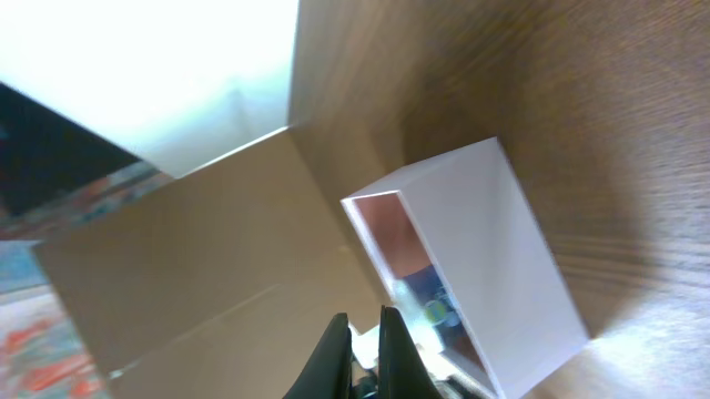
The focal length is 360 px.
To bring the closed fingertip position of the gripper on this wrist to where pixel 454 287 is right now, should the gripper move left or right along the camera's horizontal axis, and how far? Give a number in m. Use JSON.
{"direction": "right", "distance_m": 0.072}

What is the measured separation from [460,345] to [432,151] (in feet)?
0.65

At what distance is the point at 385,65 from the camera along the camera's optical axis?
37.9 centimetres

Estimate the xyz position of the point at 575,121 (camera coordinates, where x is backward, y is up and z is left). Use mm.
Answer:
(-210, 45, -132)

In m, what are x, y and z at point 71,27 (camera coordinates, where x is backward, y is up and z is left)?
(-0.373, 0.179, 0.293)

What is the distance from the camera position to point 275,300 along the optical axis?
97.1 centimetres

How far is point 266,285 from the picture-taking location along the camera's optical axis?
973mm

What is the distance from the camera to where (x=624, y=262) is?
0.23 m

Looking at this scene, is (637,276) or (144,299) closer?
(637,276)

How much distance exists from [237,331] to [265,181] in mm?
411

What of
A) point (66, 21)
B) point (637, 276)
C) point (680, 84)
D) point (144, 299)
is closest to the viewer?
point (680, 84)

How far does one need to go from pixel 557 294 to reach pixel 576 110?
0.15 metres

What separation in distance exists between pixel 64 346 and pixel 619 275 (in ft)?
6.71

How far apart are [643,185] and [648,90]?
0.05 m

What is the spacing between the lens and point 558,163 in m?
0.24

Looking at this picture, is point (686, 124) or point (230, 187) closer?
point (686, 124)

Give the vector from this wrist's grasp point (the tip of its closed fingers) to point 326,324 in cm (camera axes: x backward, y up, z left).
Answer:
(-89.3, -31.1, 6.8)

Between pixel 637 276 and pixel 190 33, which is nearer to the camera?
pixel 637 276

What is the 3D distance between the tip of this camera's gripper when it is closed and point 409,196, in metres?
0.16

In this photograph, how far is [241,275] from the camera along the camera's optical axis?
3.164 ft

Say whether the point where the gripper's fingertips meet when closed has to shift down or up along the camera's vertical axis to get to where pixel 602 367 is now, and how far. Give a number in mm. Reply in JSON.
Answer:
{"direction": "down", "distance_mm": 105}

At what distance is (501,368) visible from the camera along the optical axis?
0.26 m

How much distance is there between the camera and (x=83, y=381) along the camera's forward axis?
155.8 cm

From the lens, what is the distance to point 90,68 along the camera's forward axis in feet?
1.44

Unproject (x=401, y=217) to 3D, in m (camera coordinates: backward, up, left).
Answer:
(-0.437, -0.023, -0.060)

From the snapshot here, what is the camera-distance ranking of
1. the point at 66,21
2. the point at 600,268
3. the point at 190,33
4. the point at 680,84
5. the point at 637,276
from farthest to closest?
the point at 190,33 → the point at 66,21 → the point at 600,268 → the point at 637,276 → the point at 680,84

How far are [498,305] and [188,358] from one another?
2.966 feet
